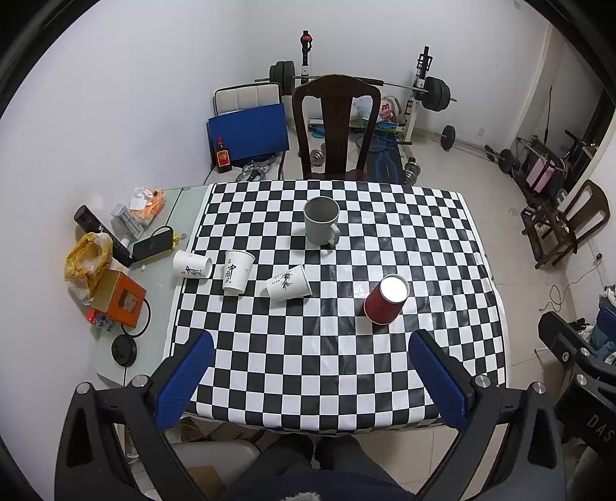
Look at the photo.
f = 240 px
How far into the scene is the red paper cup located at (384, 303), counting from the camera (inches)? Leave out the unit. 18.2
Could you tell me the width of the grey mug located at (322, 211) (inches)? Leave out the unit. 3.1
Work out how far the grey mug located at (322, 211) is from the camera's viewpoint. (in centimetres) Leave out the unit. 61.1
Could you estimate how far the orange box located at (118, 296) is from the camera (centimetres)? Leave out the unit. 46.0
